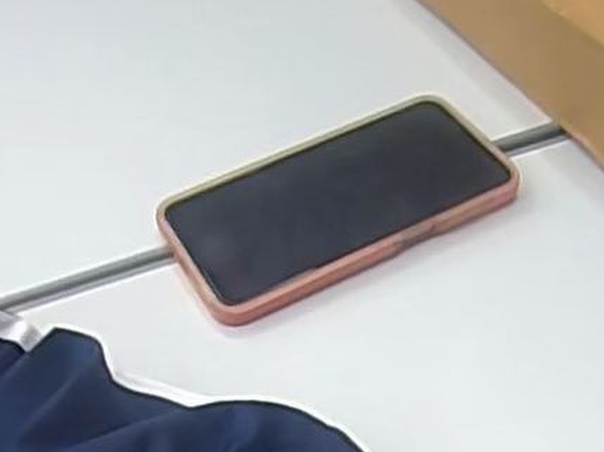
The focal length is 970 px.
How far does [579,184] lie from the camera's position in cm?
48.7

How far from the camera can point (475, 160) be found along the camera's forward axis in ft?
1.571

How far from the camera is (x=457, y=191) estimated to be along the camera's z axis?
0.465 metres

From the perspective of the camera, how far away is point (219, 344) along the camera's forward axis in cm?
43.5

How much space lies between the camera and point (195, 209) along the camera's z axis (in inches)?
18.68

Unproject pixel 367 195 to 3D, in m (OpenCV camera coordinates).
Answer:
(0.032, -0.015, 0.464)

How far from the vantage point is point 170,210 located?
473 millimetres

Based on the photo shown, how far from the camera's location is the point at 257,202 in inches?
18.67

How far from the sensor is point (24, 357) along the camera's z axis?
0.351m

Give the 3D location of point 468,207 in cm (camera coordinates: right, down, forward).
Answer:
(8.2, -0.9, 46.8)

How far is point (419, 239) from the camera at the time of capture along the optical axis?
460 millimetres
